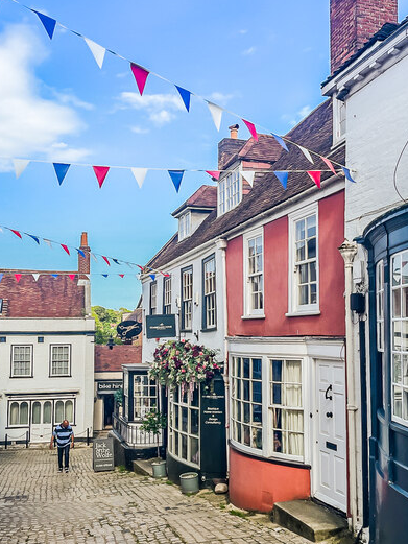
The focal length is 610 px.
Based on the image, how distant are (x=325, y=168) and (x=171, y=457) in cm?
922

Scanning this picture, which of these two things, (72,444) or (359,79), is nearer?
(359,79)

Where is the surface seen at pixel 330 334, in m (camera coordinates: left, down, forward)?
(-2.15, 1.07, 10.38)

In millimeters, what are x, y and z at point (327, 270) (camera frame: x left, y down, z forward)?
(-2147, -18, 10592)

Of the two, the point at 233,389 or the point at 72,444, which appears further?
the point at 72,444

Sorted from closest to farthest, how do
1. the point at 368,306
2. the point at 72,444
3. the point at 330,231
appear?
1. the point at 368,306
2. the point at 330,231
3. the point at 72,444

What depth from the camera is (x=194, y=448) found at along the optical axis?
15.4 metres

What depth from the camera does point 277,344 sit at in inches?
454

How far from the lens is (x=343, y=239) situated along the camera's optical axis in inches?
396

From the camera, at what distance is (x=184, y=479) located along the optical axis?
577 inches

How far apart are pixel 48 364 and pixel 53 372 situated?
489 millimetres

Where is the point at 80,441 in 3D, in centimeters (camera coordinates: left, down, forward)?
(653, 896, 3231)

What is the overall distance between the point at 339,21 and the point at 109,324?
197 feet

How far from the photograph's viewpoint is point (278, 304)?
12460 millimetres

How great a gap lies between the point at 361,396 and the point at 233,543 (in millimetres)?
2955

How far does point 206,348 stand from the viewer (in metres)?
16.5

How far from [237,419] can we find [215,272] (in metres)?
4.60

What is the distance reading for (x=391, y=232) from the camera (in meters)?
7.27

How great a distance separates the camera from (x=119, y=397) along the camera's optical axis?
80.6 feet

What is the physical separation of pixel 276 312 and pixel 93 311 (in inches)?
2397

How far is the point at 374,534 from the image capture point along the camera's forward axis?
8.35 metres

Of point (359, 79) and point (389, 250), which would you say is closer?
point (389, 250)

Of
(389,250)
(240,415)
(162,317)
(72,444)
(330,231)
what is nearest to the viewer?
(389,250)
